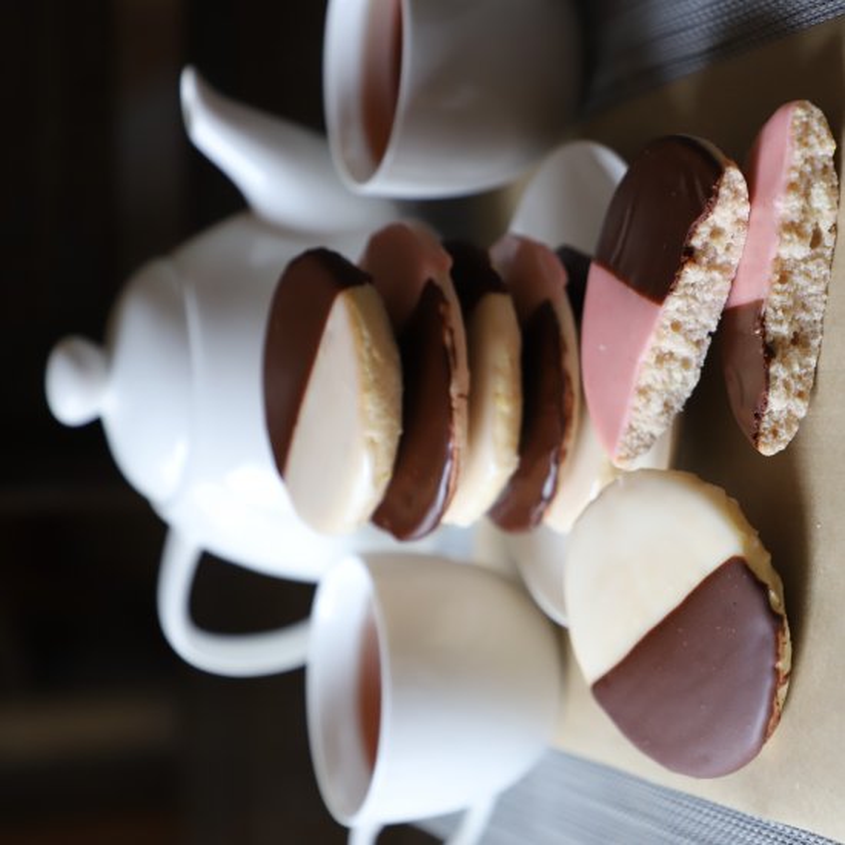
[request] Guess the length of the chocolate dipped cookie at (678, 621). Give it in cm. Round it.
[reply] Roughly 8 centimetres.
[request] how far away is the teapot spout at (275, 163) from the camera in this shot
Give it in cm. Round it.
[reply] That's 56 centimetres.
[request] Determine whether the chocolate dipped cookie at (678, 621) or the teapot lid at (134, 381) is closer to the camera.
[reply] It's the chocolate dipped cookie.
